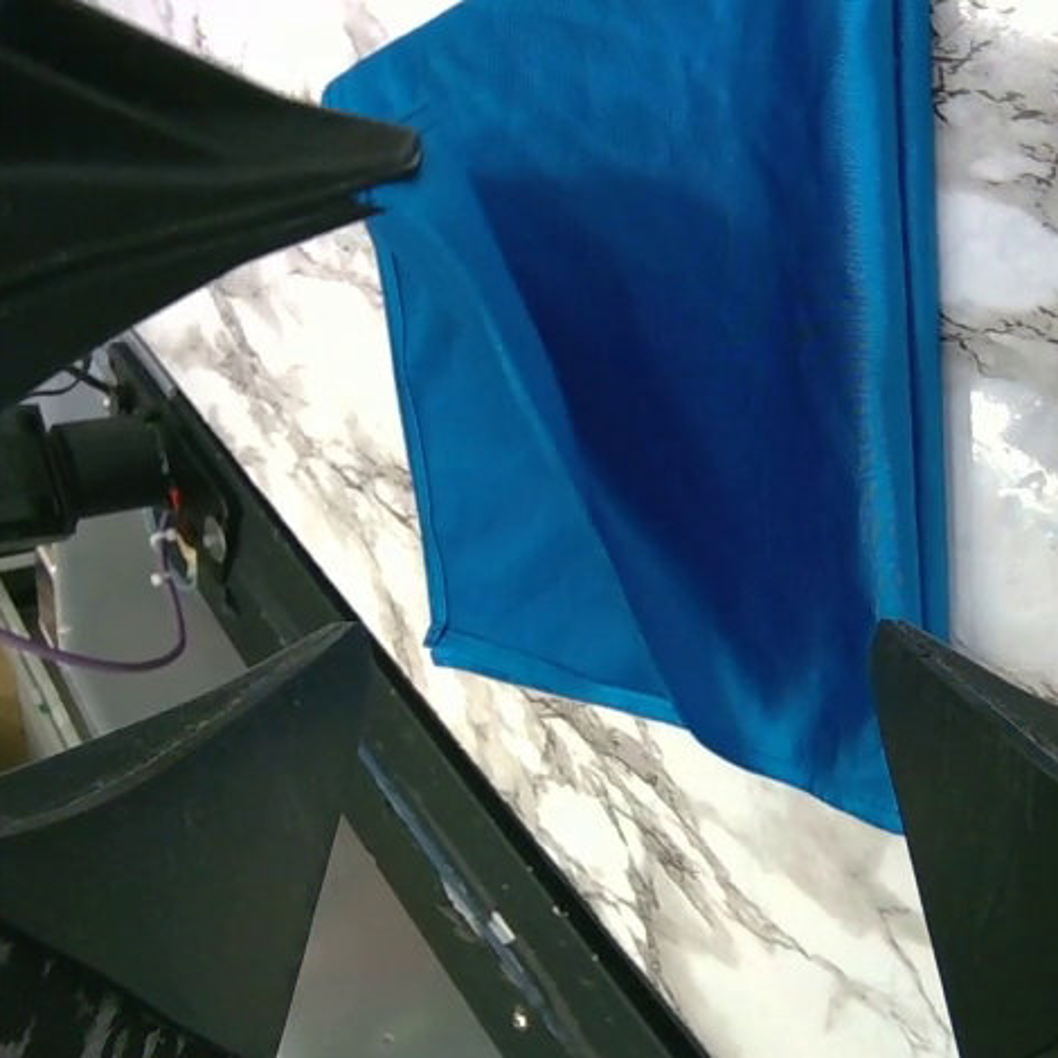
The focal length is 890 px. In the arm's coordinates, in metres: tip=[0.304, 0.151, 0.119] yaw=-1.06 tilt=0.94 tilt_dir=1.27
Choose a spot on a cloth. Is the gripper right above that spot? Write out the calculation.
Cloth: pixel (658, 241)
Spot straight below the gripper: (887, 539)
Gap right in the image: about -0.081 m
Gap up in the image: about 0.073 m
Image right, in the arm's axes = (cos(yaw), sin(yaw)) = (cos(-1.06), sin(-1.06)) = (0.489, -0.872)
Image up, in the arm's axes = (-sin(yaw), cos(yaw)) = (0.872, 0.489)
Move = gap right * image right + gap up * image up = -0.081 * (0.489, -0.872) + 0.073 * (0.872, 0.489) = (0.024, 0.106) m
Target = tip + move = (0.304, 0.151) + (0.024, 0.106) = (0.328, 0.257) m
Length of the move = sqrt(0.024^2 + 0.106^2) = 0.109 m
Lined up (within 0.02 m)? 0.109 >= 0.02, so no
